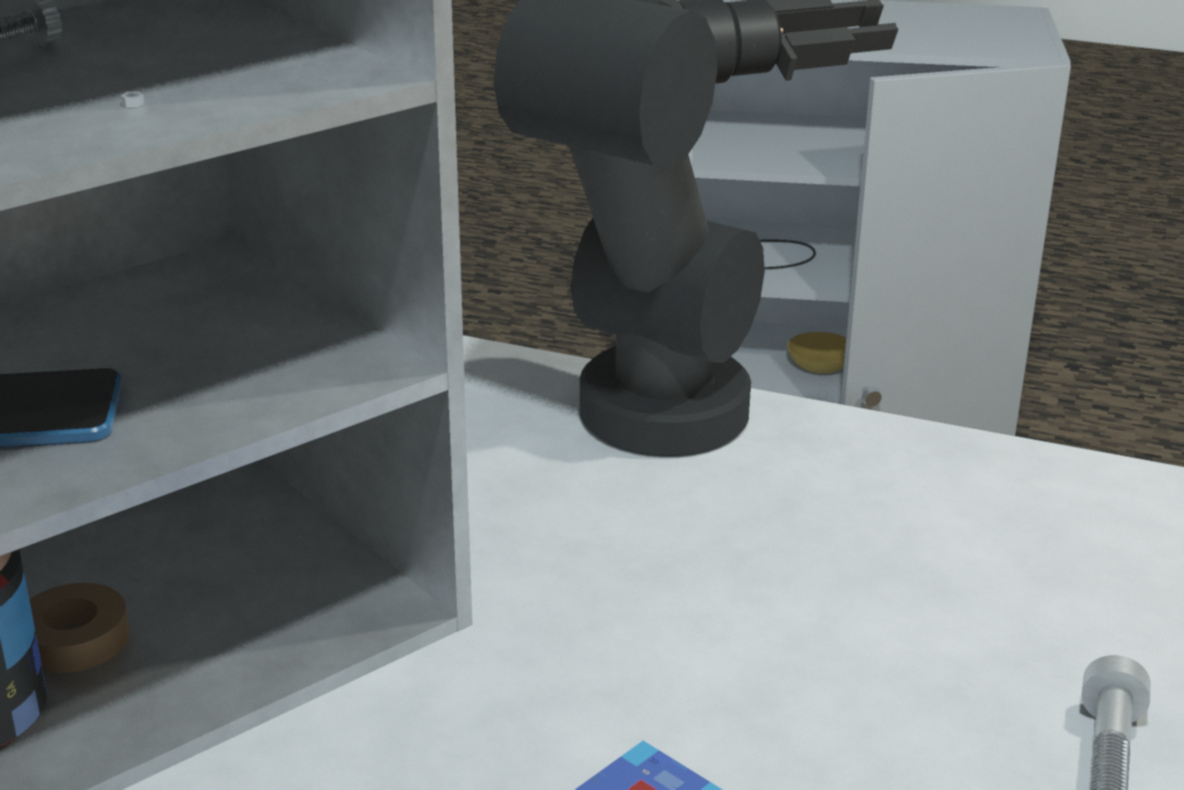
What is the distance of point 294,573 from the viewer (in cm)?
107.4

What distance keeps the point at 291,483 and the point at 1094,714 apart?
55.5 centimetres

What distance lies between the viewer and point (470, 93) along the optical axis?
15.540 feet

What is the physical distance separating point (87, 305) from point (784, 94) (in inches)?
63.59

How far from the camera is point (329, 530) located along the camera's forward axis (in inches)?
44.02

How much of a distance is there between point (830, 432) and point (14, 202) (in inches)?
27.08

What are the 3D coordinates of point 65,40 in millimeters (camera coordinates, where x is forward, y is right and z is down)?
(925, -293, -197)

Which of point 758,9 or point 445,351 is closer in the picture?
point 445,351

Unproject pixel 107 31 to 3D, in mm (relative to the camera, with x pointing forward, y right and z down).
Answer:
(939, -274, -205)

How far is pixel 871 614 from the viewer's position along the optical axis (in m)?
1.058

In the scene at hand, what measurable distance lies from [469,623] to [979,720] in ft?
1.033

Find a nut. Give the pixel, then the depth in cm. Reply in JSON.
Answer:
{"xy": [132, 99], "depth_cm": 82.5}

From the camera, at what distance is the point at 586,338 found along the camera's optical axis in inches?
133.89

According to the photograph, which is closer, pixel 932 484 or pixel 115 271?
pixel 115 271

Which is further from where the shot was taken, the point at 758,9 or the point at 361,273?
the point at 758,9

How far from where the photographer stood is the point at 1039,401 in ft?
10.441

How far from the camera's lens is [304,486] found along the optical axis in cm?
115.1

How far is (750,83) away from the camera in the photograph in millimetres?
2471
